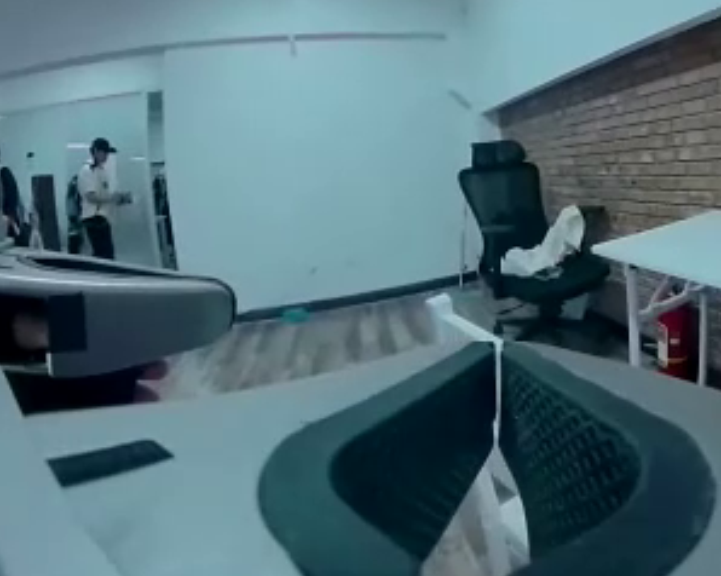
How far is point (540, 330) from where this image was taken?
1.763 metres

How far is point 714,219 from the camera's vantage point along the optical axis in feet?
2.529

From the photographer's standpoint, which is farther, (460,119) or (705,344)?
(460,119)

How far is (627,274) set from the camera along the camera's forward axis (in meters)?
0.867

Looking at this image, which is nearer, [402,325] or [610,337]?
[610,337]

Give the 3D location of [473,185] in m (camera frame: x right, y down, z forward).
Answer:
(0.568, -0.522, 1.808)

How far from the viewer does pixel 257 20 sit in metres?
2.431

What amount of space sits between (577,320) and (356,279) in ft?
5.462

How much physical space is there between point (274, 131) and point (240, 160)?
13.00 inches

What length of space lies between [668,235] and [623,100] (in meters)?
0.833

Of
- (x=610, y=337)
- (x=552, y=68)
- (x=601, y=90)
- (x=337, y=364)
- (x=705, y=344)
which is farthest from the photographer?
(x=337, y=364)

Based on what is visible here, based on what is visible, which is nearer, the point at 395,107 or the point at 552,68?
the point at 552,68

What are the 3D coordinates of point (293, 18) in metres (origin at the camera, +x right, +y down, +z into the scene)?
(-0.655, -1.964, 2.423)

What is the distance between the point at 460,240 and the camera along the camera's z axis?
290.3cm

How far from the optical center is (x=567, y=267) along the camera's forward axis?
5.285 feet

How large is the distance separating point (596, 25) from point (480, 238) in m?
1.971

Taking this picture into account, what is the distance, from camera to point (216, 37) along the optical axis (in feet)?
8.108

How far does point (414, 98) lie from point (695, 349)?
250.4 cm

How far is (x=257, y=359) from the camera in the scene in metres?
2.438

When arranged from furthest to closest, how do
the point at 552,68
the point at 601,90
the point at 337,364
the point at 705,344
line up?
the point at 337,364 → the point at 552,68 → the point at 601,90 → the point at 705,344

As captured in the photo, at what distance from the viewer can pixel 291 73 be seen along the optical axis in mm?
2560

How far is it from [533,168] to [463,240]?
1112 mm

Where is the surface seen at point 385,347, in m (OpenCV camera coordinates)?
(0.141, 0.350, 2.287)
